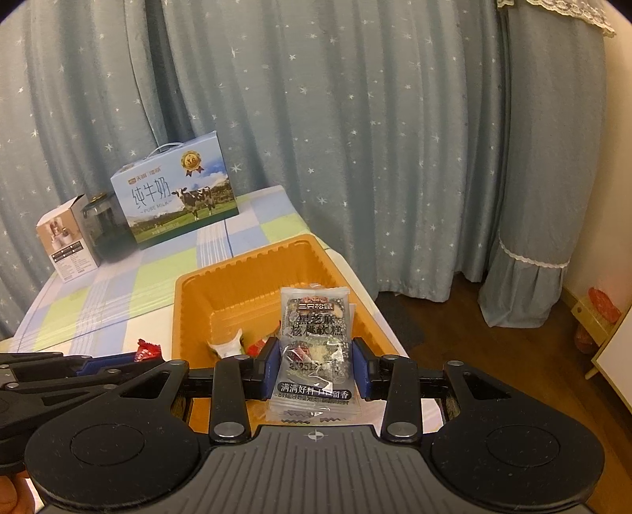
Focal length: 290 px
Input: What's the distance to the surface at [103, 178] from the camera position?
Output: About 73.8 cm
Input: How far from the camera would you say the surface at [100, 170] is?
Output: About 71.7 cm
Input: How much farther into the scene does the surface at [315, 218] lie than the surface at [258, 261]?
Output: About 58.2 cm
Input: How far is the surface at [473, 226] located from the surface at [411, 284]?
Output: About 41.3 cm
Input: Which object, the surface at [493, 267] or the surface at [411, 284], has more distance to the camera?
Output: The surface at [411, 284]
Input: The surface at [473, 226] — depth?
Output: About 123.0 cm
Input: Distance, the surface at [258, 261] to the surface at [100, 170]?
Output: About 74.0 cm
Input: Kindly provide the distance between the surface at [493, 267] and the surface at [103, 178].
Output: About 157.2 cm
